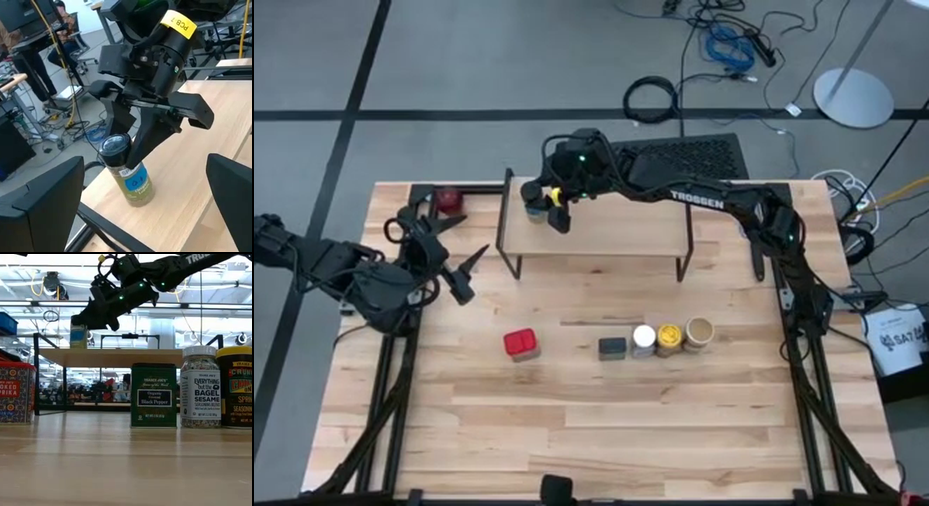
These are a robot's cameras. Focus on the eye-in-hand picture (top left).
camera range to the dark-capped spice jar near (128, 171): 12 in
